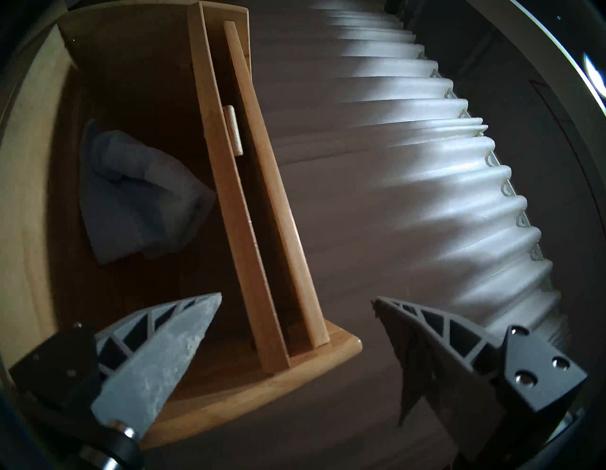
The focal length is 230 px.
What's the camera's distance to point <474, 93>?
187.2 centimeters
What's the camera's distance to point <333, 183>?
119.1 centimeters
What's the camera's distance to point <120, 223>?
22.2 centimeters
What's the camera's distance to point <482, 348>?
5.8 centimeters
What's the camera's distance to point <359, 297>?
103.1 centimeters
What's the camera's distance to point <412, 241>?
117.4 centimeters
